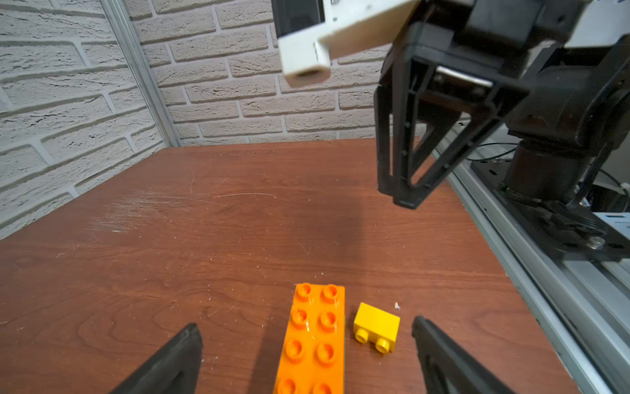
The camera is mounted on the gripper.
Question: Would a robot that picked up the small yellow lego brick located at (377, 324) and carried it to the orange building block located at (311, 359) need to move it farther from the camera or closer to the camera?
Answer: closer

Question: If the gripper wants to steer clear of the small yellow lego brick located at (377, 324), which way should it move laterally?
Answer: left

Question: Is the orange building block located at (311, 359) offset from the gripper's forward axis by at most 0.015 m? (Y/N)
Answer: N

